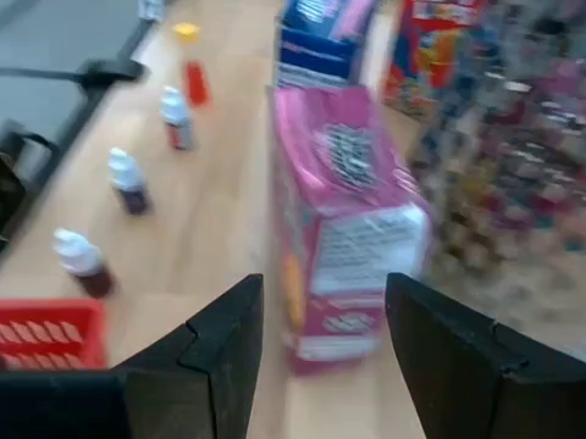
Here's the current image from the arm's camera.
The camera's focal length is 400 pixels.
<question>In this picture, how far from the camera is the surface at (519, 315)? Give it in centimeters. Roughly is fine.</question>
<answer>17 cm.</answer>
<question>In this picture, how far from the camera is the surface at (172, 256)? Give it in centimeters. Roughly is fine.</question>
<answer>25 cm.</answer>
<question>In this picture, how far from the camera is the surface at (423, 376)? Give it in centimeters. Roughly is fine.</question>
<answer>8 cm.</answer>
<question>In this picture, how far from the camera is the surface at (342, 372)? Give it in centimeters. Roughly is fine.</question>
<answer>21 cm.</answer>
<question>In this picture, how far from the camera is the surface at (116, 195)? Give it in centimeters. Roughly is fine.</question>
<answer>28 cm.</answer>
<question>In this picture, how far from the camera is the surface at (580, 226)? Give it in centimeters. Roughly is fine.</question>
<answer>14 cm.</answer>
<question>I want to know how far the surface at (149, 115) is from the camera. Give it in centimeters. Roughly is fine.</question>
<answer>34 cm.</answer>
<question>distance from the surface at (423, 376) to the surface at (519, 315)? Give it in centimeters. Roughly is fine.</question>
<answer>11 cm.</answer>
